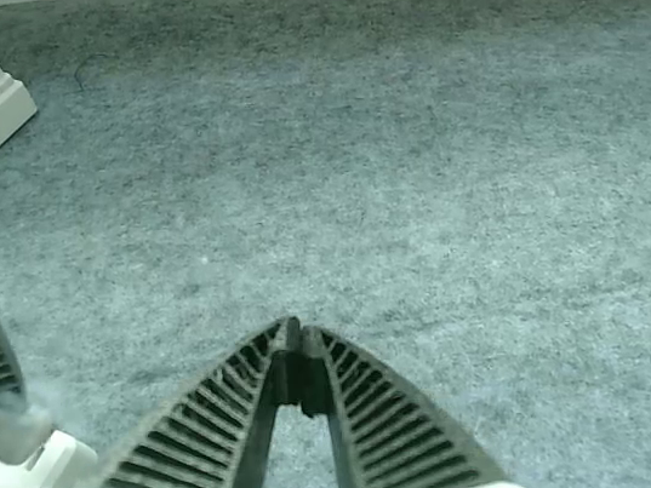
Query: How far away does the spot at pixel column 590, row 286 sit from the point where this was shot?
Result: 8.5in
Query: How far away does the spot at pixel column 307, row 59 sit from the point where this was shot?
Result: 13.0in
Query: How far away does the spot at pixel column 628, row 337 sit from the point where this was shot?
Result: 8.0in
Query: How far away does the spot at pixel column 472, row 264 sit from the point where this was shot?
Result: 8.9in
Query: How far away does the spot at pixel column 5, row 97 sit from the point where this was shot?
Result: 11.3in
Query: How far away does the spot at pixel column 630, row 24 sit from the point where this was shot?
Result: 13.5in
